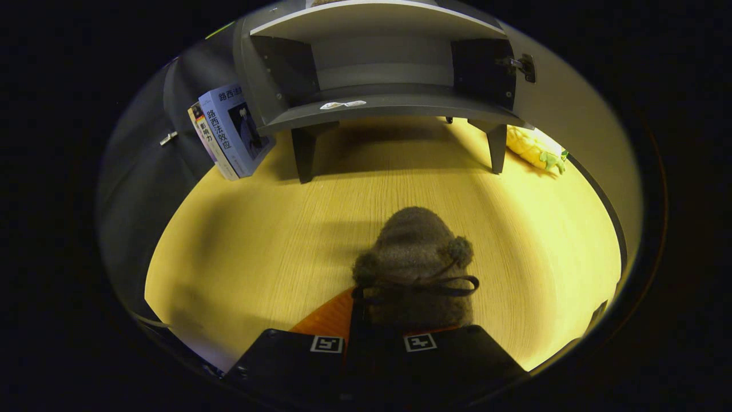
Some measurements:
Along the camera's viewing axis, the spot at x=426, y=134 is 37.8 cm out.
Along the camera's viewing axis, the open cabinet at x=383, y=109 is 18.7 cm out.
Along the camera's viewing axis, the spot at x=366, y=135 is 39.3 cm out.
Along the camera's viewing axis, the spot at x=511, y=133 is 27.6 cm out.
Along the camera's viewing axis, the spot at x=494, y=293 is 15.1 cm out.
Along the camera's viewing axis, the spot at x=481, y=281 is 16.3 cm out.
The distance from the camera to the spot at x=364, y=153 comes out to 34.2 cm.
